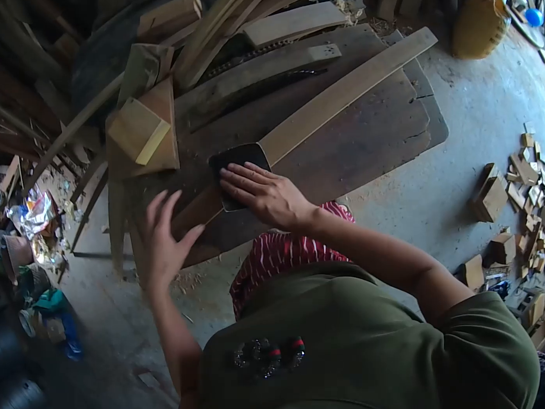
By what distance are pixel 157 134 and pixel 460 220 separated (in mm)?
1652

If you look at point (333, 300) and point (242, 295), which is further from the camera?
point (242, 295)

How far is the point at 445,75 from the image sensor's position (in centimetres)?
118.7

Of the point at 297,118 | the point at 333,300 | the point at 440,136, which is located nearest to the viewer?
the point at 333,300

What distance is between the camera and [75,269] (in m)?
1.402

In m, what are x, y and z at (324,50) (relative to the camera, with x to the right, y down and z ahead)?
(0.105, -0.324, 0.422)

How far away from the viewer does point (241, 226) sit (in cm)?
46.9

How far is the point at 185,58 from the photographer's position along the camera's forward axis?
0.431 meters

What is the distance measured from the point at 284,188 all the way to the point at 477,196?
151.8cm

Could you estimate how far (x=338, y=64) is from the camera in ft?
1.454

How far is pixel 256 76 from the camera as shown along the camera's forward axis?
16.71 inches

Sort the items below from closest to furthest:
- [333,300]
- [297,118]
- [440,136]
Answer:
[333,300] → [297,118] → [440,136]

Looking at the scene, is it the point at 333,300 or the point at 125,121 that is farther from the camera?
the point at 125,121

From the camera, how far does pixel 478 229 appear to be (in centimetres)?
120.4

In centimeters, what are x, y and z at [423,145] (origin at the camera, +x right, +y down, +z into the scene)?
(33.0, -13.3, 44.3)

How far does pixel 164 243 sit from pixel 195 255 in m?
0.133

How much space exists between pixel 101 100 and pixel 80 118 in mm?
94

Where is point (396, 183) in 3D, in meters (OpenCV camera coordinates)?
(0.706, -0.123, 1.246)

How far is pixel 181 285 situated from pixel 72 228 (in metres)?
1.056

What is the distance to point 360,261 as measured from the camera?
13.45 inches

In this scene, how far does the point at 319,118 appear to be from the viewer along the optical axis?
0.412 m

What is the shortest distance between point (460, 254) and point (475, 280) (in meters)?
0.229

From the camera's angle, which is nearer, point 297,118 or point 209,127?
point 297,118
